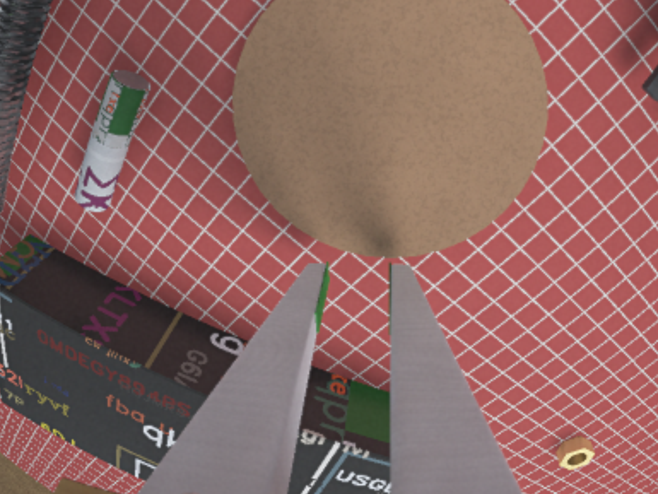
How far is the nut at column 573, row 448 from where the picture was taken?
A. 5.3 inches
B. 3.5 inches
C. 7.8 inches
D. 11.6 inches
C.
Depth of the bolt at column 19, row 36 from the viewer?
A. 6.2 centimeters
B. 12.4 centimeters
B.
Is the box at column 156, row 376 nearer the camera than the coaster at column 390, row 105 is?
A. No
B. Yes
A.
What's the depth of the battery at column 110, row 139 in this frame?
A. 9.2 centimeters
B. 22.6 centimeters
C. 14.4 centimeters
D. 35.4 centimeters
C.
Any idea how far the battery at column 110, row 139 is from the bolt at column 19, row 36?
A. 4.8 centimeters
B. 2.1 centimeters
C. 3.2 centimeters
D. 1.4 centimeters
A.
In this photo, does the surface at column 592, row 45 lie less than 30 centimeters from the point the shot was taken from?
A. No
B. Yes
B.
